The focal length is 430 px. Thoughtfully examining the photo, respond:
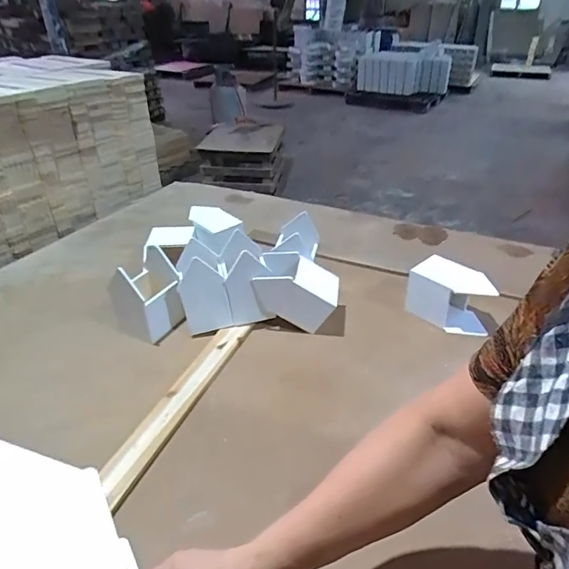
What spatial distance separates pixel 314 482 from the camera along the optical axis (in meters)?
0.579

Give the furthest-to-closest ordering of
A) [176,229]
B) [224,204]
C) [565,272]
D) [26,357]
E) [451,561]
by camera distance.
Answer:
[224,204], [176,229], [26,357], [451,561], [565,272]

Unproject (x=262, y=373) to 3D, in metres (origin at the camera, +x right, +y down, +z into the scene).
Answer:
(-0.038, 0.151, 0.732)

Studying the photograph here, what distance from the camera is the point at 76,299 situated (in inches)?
35.58

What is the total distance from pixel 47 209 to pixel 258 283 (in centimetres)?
71.3

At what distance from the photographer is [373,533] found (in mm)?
365

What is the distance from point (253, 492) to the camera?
0.567 meters

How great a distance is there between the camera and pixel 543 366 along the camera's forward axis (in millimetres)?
249

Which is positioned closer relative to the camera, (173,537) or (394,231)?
(173,537)

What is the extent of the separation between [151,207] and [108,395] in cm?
74.1

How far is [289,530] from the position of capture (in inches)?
14.43

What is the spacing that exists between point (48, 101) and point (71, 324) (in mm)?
535

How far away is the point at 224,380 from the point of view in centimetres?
71.0

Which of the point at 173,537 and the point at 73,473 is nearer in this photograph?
the point at 73,473

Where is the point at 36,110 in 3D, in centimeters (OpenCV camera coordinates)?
(-55.5, -39.0, 96.2)

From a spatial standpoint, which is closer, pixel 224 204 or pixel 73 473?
pixel 73 473

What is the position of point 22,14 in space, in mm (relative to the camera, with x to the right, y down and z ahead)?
(-1293, -1334, 2121)

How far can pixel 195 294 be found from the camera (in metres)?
0.752

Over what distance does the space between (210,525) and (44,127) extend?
941 millimetres

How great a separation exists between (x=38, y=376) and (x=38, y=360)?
0.108 feet

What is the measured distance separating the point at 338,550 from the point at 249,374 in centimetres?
38.0

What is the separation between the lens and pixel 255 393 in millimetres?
705

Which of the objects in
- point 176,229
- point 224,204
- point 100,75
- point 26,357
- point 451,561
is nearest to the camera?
point 451,561
